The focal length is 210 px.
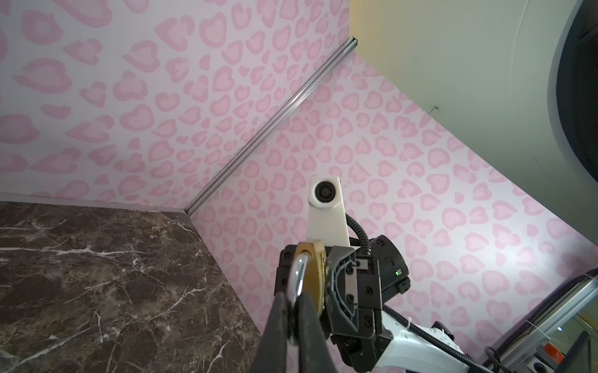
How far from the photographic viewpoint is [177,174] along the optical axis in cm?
72.2

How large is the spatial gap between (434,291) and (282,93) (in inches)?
32.81

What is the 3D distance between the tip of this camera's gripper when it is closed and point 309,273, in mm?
38

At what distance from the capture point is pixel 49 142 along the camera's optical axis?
0.411m

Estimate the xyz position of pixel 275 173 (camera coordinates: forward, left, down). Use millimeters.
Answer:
(862, 64, -48)

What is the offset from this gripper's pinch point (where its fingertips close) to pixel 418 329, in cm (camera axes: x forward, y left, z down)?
(21.8, -19.1, 14.9)

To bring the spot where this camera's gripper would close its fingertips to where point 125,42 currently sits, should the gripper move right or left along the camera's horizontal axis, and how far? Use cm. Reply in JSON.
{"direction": "left", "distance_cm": 30.7}

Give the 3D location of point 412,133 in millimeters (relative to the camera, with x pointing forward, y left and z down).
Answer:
(762, -445, -179)

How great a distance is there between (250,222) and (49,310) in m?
0.571

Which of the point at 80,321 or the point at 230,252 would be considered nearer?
the point at 80,321

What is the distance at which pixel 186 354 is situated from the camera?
461mm

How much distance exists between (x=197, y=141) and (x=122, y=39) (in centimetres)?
31.9

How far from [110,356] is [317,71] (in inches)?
37.60

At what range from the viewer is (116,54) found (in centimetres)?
39.3

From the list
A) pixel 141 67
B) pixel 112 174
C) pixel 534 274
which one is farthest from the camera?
pixel 534 274

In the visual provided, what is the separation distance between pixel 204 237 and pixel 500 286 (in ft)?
3.436

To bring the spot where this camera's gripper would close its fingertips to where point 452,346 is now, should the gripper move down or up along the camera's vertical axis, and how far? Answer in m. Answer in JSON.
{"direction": "down", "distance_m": 0.199}

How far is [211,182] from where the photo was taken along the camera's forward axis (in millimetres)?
884

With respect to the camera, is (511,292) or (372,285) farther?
(511,292)

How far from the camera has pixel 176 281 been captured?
22.76 inches

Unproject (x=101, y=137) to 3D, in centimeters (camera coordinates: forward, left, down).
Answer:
(47.2, 42.7, -10.3)

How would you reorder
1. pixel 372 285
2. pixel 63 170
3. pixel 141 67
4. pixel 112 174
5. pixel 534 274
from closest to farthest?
pixel 372 285 < pixel 141 67 < pixel 63 170 < pixel 112 174 < pixel 534 274

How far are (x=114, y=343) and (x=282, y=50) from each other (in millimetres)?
780

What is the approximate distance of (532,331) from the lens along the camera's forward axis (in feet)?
1.904

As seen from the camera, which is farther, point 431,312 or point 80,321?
point 431,312

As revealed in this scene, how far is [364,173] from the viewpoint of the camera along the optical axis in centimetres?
78.5

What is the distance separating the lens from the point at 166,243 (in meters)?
0.644
